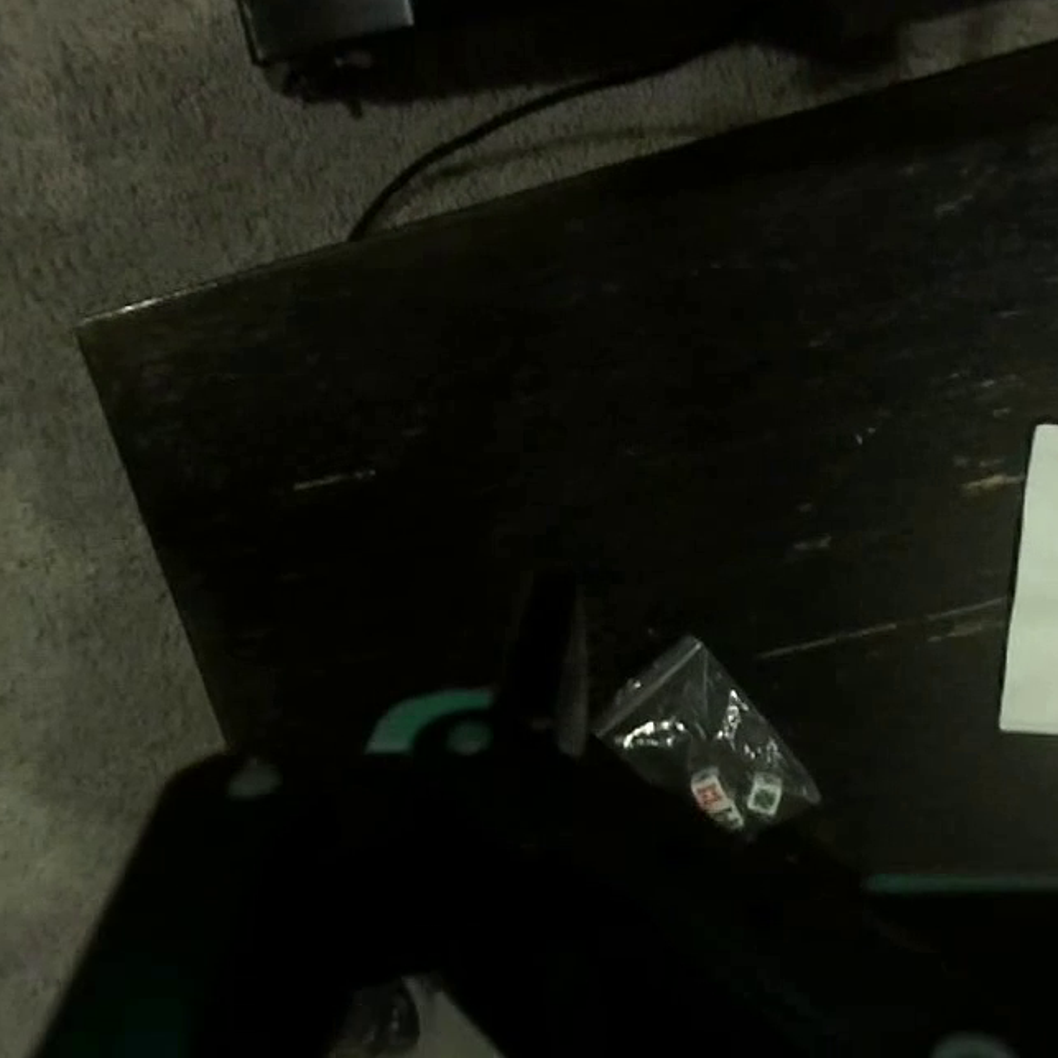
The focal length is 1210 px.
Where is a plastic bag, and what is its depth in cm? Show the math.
Location: (682, 723)
Opposite edges: (639, 676), (766, 825)
Size in the image = √((766 - 639)² + (825 - 676)²) = 196 px
Actual size ≈ 10.9 cm
Distance = focal length × actual size / size in the image = 1210 × 10.9 / 196 = 67.3 cm
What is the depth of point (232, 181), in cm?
109.1
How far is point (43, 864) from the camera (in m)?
1.289
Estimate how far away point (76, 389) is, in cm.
116.1
